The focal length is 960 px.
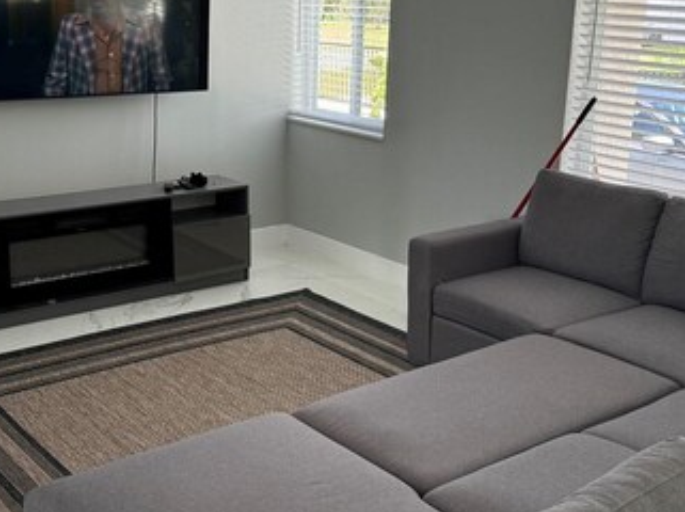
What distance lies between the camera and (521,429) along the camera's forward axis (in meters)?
2.62

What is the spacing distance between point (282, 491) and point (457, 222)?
9.62ft

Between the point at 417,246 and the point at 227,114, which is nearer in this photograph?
the point at 417,246

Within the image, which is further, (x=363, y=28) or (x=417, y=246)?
(x=363, y=28)

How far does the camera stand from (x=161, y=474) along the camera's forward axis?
2279mm

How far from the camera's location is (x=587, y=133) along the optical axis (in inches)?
172

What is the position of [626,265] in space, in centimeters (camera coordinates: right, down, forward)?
(111, 4, 379)

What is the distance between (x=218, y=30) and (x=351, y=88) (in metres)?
0.84

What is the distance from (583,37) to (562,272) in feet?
3.56

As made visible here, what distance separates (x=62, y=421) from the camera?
3640 mm

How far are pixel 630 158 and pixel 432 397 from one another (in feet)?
6.38

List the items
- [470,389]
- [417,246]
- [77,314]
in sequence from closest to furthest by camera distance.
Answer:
[470,389], [417,246], [77,314]

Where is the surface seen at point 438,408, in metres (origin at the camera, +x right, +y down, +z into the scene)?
(0.27, 0.43, 2.72)

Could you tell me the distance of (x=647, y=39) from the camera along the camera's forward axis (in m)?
4.06

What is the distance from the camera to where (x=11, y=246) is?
4.60 m

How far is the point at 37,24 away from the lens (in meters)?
4.68

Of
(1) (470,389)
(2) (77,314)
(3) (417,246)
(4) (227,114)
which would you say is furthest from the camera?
(4) (227,114)

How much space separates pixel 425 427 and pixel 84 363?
2.08m

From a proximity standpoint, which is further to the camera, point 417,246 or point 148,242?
point 148,242

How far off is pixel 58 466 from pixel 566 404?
68.3 inches

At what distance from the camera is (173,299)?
506 centimetres

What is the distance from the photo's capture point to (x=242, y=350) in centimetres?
438

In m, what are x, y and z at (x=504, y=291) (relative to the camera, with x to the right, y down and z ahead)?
(0.63, 0.14, 3.78)
